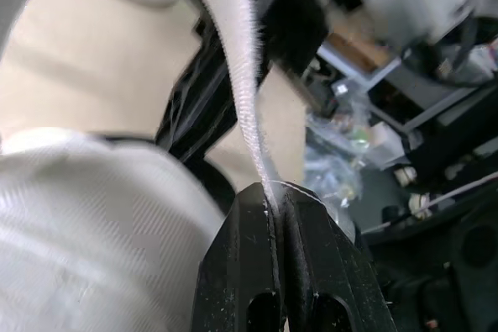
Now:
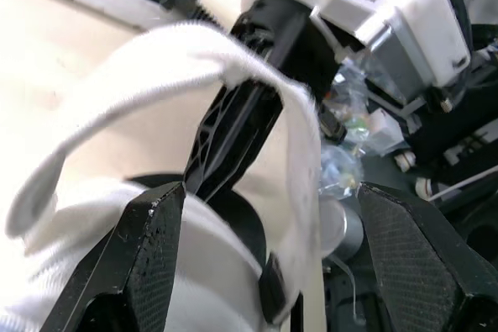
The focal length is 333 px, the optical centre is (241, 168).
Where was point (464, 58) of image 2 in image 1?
[462, 7]
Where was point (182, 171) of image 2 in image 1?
[154, 133]
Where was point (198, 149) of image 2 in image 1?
[171, 109]
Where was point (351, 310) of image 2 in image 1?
hidden
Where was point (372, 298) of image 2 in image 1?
hidden
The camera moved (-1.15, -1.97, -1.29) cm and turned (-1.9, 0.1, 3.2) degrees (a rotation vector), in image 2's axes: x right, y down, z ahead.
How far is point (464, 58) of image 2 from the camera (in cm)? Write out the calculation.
Match in image 1: (462, 7)
Lens distortion: small
With the camera's turn undone = (462, 7) rotated by (1.9, -0.1, -3.2) degrees = (455, -19)
Parallax in y = -19 − 58 = -77 px
Pixels from centre = -19 − 168 = -187 px
Depth = (focal length × move down − pixels from centre × move ahead) / parallax = (333 × (-1.97) − (-187) × (-1.29)) / (-77) = (-656.01 − 241.23) / (-77) = -897.24 / (-77) = 11.7 cm
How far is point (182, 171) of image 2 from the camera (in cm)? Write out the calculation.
Match in image 1: (154, 133)
Lens distortion: small
With the camera's turn undone = (154, 133) rotated by (1.9, -0.1, -3.2) degrees = (151, 127)
Parallax in y = 127 − 171 = -44 px
Pixels from centre = 127 − 168 = -41 px
Depth = (focal length × move down − pixels from centre × move ahead) / parallax = (333 × (-1.97) − (-41) × (-1.29)) / (-44) = (-656.01 − 52.89) / (-44) = -708.9 / (-44) = 16.1 cm
